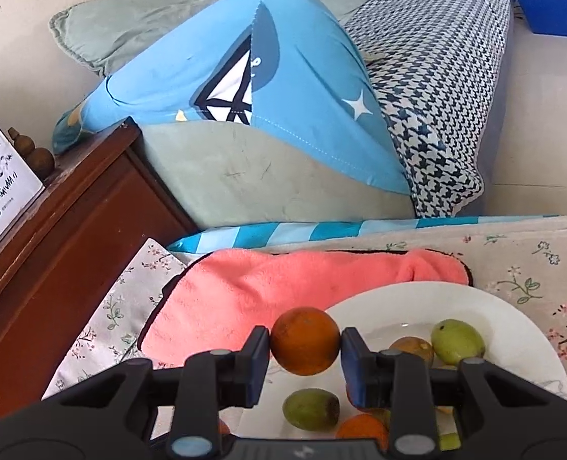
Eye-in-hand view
The spot at pixel x=288, y=248 closer than the plate at pixel x=511, y=327? (yes/no) -> No.
Please report the distance between the lens and the spot at pixel x=211, y=373. -> 82 mm.
Estimate the distance from the camera to the spot at pixel x=466, y=78. -> 561 mm.
Range to the spot at pixel x=241, y=132? -> 363 mm.
Between the spot at pixel x=408, y=420 and the spot at pixel x=150, y=30, which is nearer the lens? -> The spot at pixel x=408, y=420.
What's the range from the camera to the spot at pixel x=367, y=104? -> 307 mm.
Not the pixel distance, the real one: how far is the plate at pixel x=511, y=327 from the spot at pixel x=466, y=78? -> 521 mm.
